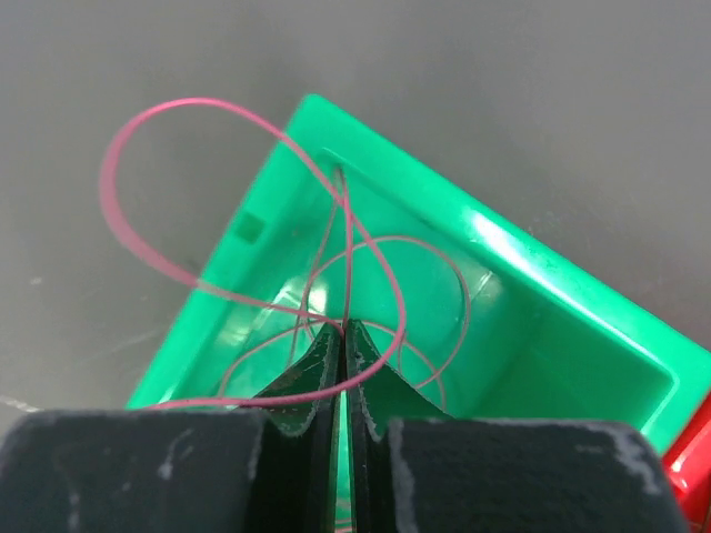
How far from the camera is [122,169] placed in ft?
0.606

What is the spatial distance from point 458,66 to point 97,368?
205mm

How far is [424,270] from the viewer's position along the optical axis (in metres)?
0.179

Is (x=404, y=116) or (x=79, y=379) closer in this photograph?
(x=404, y=116)

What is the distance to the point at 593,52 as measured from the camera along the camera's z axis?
0.167m

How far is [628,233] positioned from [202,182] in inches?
6.97

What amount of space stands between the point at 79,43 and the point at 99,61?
1.1 centimetres

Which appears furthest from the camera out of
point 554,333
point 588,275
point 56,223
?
point 56,223

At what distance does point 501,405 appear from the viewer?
0.558 ft

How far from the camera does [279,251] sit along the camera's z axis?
0.425 feet

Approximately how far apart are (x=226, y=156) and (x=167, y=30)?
0.181 ft

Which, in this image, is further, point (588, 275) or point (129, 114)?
point (129, 114)

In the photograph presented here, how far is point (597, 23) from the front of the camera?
166 millimetres

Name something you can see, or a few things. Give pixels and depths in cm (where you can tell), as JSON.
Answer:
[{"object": "pink cable", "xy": [348, 255]}, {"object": "green bin", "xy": [533, 278], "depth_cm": 10.1}]

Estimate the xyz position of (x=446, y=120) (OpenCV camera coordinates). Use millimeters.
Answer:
(36, -60, 174)

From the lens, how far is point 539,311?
180 mm

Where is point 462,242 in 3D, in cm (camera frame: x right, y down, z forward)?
(2.5, -0.6, 10.2)

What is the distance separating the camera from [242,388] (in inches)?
7.51
